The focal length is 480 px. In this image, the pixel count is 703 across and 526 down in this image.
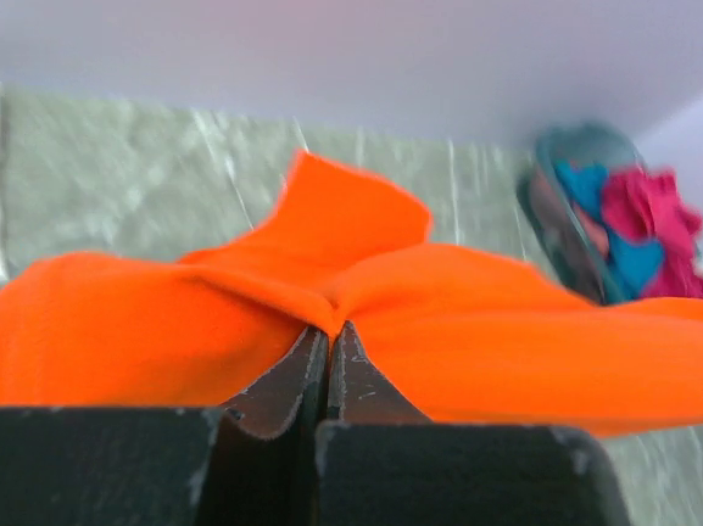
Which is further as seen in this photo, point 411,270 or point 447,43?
point 447,43

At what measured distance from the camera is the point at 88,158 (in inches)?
18.17

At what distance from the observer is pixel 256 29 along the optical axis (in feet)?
1.527

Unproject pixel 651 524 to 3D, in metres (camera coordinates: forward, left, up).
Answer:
(0.578, -0.374, -0.326)

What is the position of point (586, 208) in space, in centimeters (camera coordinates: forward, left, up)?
(64.4, -32.0, 7.4)

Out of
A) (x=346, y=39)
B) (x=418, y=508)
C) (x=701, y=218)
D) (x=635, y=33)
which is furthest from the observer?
(x=701, y=218)

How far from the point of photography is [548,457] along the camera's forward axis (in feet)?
0.104

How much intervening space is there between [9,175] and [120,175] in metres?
0.090

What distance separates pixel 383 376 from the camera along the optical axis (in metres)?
0.097

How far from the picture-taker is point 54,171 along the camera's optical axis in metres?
0.443

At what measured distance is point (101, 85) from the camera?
48.5cm

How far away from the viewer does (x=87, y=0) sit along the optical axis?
1.324ft

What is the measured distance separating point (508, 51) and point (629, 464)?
54.1cm

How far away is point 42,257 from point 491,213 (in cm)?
54.6

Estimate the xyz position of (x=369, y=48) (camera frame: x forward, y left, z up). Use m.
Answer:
(0.516, -0.020, 0.231)

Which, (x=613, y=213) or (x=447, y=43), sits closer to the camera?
(x=447, y=43)

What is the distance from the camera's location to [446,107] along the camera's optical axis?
63.7 cm

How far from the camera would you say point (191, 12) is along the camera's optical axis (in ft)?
1.424

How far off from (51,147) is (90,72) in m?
0.085

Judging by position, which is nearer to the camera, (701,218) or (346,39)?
(346,39)

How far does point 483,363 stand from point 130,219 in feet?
1.279

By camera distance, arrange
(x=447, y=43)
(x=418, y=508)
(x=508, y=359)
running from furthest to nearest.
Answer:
(x=447, y=43) > (x=508, y=359) > (x=418, y=508)

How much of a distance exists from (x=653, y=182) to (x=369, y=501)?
0.709 metres
